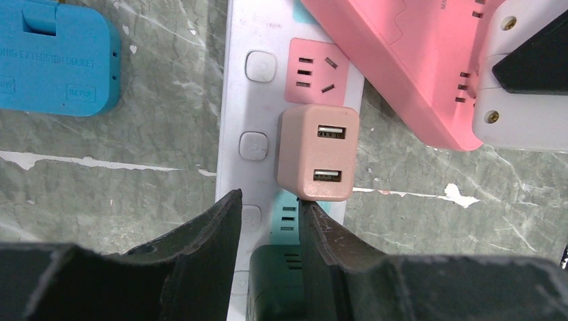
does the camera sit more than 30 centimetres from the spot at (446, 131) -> No.
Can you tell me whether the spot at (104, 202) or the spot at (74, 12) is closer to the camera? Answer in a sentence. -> Measured from the camera, the closer of the spot at (104, 202) and the spot at (74, 12) is the spot at (74, 12).
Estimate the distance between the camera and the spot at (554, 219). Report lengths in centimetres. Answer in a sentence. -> The estimated depth of the spot at (554, 219) from the camera is 25.1 centimetres.
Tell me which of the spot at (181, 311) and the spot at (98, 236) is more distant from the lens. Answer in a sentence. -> Checking the spot at (181, 311) against the spot at (98, 236), the farther from the camera turns out to be the spot at (98, 236).
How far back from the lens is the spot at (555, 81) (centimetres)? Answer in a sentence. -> Looking through the camera, the spot at (555, 81) is about 10.4 centimetres away.
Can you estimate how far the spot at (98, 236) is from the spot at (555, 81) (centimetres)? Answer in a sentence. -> In the real scene, the spot at (555, 81) and the spot at (98, 236) are separated by 24.2 centimetres, point to point.
